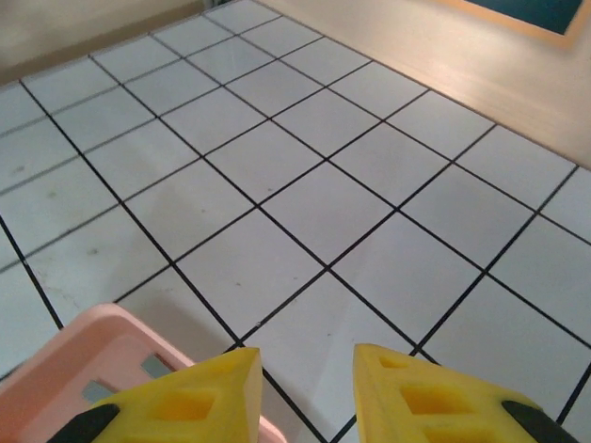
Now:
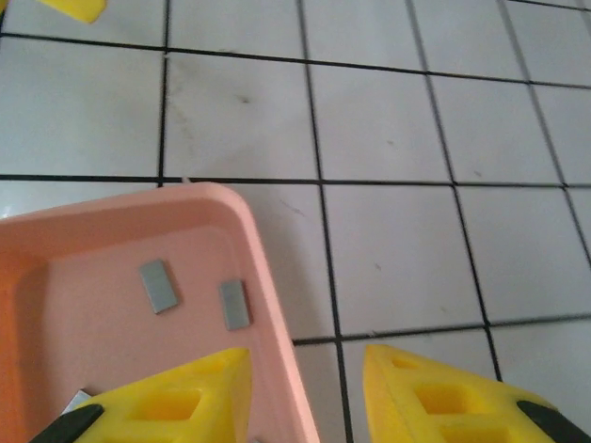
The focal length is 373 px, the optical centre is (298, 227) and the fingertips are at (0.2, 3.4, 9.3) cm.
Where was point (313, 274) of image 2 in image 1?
[198, 315]
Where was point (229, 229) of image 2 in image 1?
[126, 330]
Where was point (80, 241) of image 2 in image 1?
[29, 405]
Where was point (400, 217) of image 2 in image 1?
[235, 247]
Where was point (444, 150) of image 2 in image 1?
[240, 191]
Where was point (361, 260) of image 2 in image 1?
[225, 287]
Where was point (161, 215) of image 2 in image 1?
[74, 351]
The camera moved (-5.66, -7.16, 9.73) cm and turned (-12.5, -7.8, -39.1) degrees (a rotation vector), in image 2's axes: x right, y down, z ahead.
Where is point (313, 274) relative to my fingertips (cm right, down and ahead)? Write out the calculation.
In image 1: (198, 315)
Lens distortion: small
Corrected for the turn = (198, 315) rotated by (12.5, 7.8, 39.1) degrees = (243, 174)
Parallax in y = 174 - 274 = -100 px
Pixels from centre = 174 - 227 = -53 px
Depth = (focal length · move down - pixels from centre · move ahead) / parallax = (373 · (-7.16) - (-53) · 9.73) / (-100) = (-2670.68 - (-515.69)) / (-100) = -2154.99 / (-100) = 21.5 cm
Right of the camera = (x - centre x) · depth / focal length = (313 - 298) · 21.5 / 373 = 0.9 cm
Down from the camera = (y - centre y) · depth / focal length = (274 - 227) · 21.5 / 373 = 2.7 cm
From the fingertips = (right, down, depth) - fingertips = (0.9, 2.7, 21.5) - (0.2, 3.4, 9.3) = (0.7, -0.7, 12.2) cm
Would the fingertips close on that exact spot? no
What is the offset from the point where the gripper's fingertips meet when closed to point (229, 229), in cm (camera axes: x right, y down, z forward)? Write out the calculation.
In image 1: (126, 330)
Lens distortion: small
Corrected for the turn = (126, 330) rotated by (12.5, 7.8, 39.1) degrees = (183, 142)
Parallax in y = 142 - 229 = -87 px
Pixels from centre = 142 - 227 = -85 px
Depth = (focal length · move down - pixels from centre · move ahead) / parallax = (373 · (-7.16) - (-85) · 9.73) / (-87) = (-2670.68 - (-827.05)) / (-87) = -1843.63 / (-87) = 21.2 cm
Right of the camera = (x - centre x) · depth / focal length = (229 - 298) · 21.2 / 373 = -3.9 cm
Down from the camera = (y - centre y) · depth / focal length = (229 - 227) · 21.2 / 373 = 0.1 cm
From the fingertips = (right, down, depth) - fingertips = (-3.9, 0.1, 21.2) - (0.2, 3.4, 9.3) = (-4.1, -3.3, 11.9) cm
Would the fingertips close on that exact spot? no
